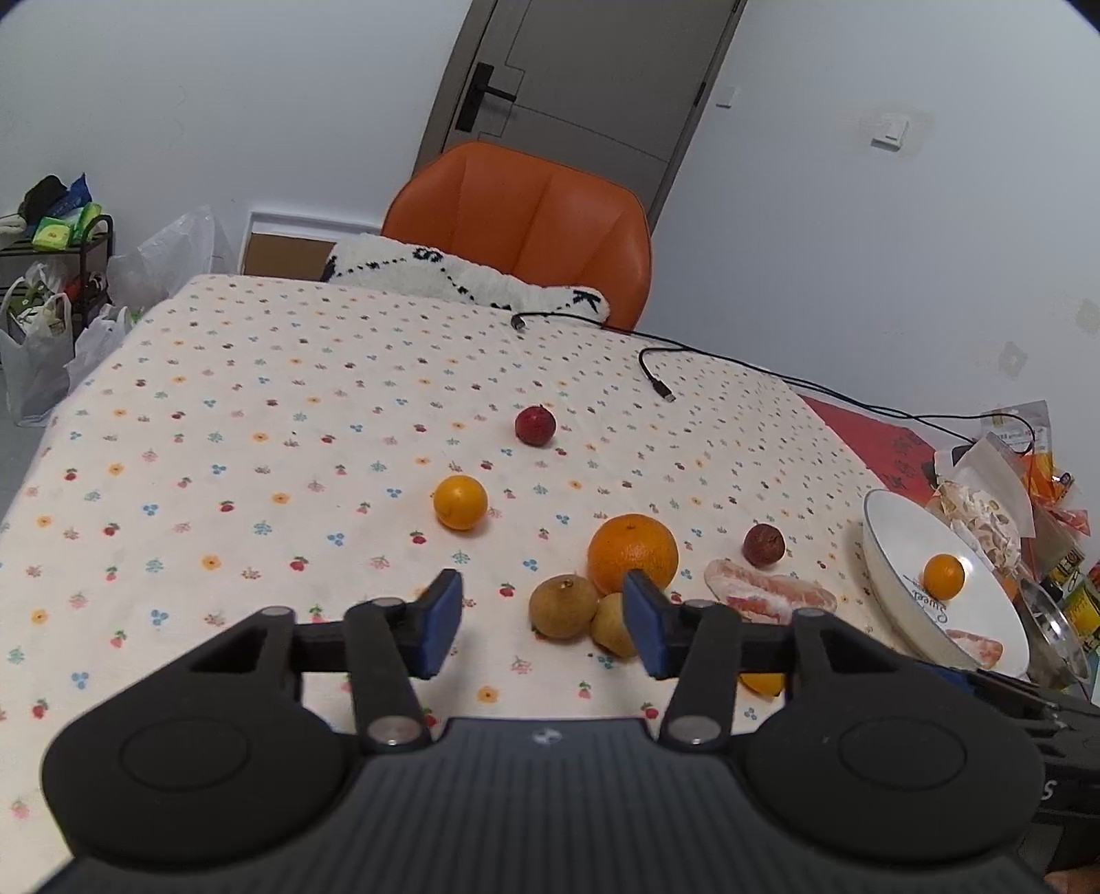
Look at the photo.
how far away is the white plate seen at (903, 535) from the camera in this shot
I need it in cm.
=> Around 36.8 centimeters.
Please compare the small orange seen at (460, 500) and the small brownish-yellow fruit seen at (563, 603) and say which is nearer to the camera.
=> The small brownish-yellow fruit is the nearer one.
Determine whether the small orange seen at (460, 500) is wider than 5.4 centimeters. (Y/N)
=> N.
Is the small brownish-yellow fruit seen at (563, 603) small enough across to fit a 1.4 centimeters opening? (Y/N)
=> N.
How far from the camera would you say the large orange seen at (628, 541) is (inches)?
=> The large orange seen at (628, 541) sits about 8.7 inches away.
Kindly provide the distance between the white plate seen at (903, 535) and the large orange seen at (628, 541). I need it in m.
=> They're about 0.318 meters apart.
